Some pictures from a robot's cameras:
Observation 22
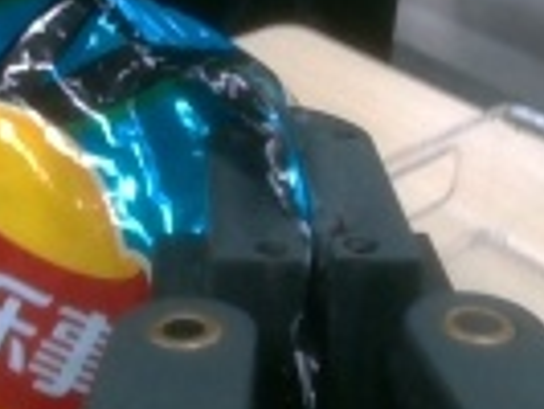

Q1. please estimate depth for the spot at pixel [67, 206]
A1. 10.0 cm

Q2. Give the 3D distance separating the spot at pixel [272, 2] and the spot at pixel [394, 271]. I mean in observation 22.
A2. 157.5 cm

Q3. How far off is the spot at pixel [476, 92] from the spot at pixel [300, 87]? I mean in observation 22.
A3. 134.8 cm

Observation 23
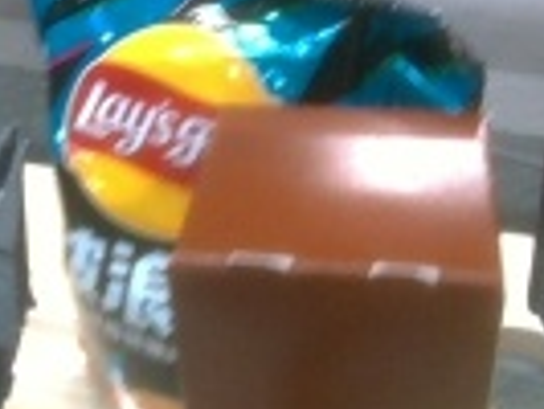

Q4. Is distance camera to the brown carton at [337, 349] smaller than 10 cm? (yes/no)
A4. No

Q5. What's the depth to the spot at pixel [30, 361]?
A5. 37.8 cm

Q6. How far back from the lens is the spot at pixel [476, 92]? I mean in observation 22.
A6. 189.7 cm

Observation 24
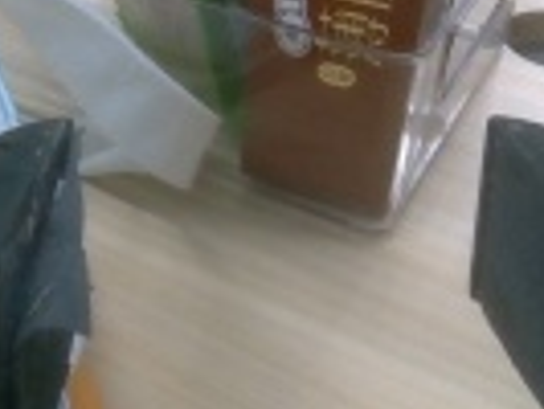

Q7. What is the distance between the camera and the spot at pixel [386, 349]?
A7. 28.3 cm

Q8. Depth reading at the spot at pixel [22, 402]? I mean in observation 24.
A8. 7.6 cm

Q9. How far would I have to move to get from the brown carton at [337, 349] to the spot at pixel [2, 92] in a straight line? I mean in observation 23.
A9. 167.6 cm

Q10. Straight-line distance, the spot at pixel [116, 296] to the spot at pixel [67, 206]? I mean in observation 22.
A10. 1.2 cm

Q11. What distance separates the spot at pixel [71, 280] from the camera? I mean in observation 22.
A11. 9.9 cm

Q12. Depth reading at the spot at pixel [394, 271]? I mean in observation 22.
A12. 8.2 cm

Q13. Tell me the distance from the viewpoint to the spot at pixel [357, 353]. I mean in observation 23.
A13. 14.8 cm

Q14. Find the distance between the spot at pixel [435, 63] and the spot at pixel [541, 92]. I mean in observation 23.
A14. 157.2 cm

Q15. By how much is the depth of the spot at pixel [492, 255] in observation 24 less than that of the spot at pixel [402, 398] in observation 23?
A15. 5.1 cm

